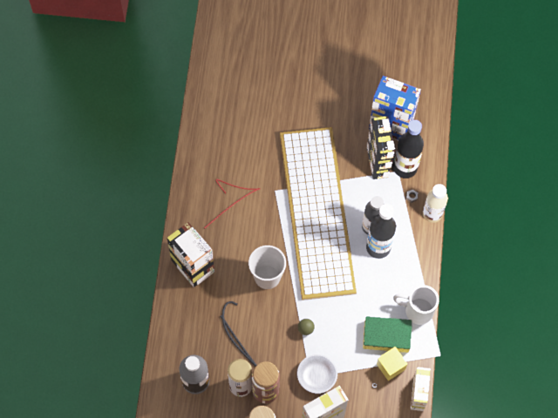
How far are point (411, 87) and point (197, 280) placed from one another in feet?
2.220

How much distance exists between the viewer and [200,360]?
2908mm

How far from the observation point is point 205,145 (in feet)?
10.628

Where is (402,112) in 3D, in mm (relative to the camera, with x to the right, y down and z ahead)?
(291, -227, 3109)

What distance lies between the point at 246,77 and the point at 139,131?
1.046 metres

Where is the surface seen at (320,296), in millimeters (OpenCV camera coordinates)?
(97, 205, 3077)

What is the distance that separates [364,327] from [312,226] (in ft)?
0.925

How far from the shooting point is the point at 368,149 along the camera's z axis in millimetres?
3211

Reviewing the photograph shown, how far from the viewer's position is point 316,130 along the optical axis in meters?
3.240

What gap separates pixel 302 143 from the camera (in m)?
3.223

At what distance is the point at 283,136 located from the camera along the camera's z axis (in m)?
3.233

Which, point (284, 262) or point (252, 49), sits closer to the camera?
point (284, 262)

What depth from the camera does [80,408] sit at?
393.5 cm

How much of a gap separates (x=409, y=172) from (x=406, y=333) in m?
0.403

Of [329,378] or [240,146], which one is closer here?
[329,378]

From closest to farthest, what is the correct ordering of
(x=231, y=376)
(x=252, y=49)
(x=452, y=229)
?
(x=231, y=376), (x=252, y=49), (x=452, y=229)

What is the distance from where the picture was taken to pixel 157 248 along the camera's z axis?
413.2 centimetres
